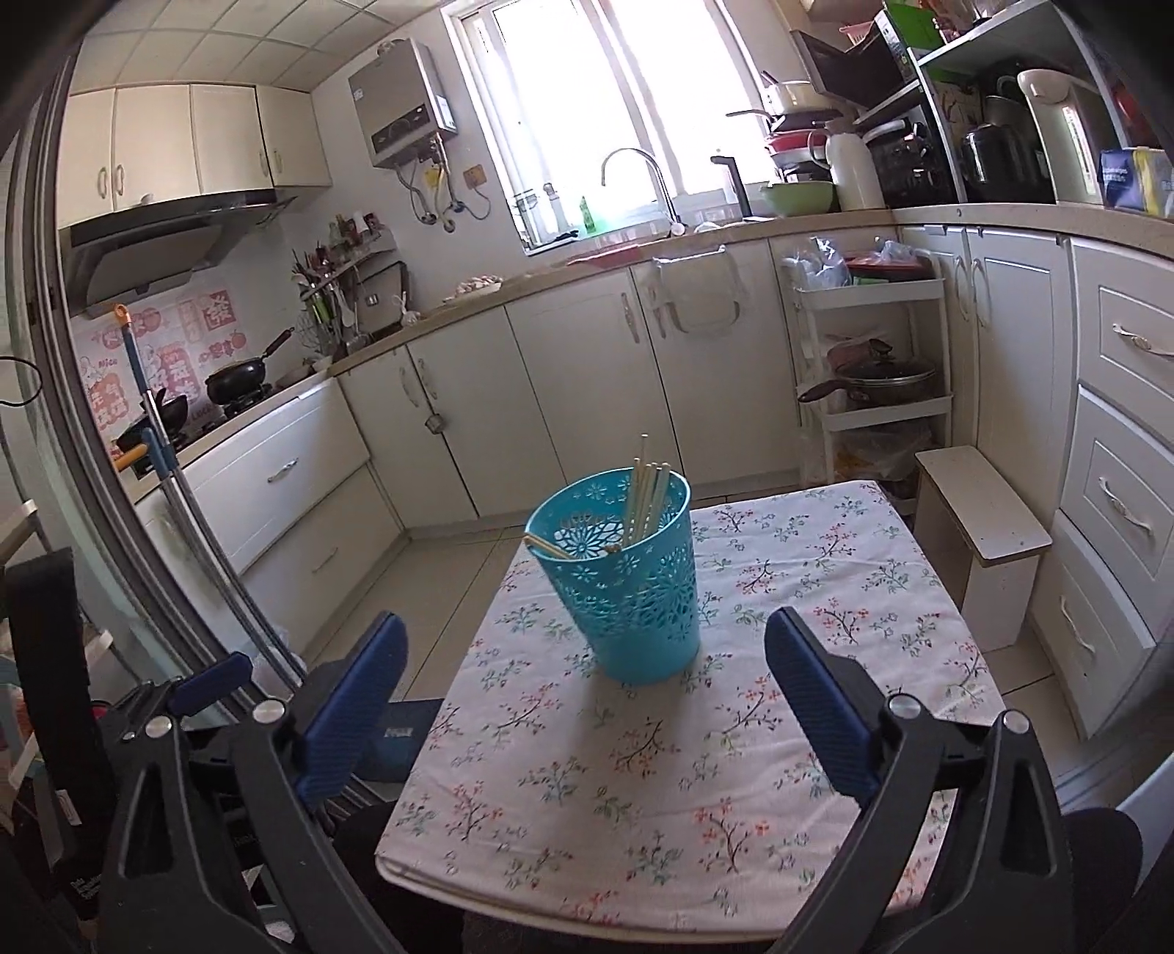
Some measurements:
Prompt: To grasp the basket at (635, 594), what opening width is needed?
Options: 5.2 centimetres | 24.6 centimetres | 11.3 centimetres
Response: 11.3 centimetres

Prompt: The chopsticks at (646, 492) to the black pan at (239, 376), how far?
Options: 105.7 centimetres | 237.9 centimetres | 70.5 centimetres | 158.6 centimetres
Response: 158.6 centimetres

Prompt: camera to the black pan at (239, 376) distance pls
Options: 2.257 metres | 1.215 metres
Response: 1.215 metres

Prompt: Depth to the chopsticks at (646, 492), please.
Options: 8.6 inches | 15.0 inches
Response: 15.0 inches

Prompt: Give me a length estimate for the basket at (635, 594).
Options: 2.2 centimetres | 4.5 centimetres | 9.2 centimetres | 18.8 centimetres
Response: 18.8 centimetres

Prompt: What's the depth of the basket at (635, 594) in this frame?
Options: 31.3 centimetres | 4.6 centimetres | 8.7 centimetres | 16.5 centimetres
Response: 31.3 centimetres

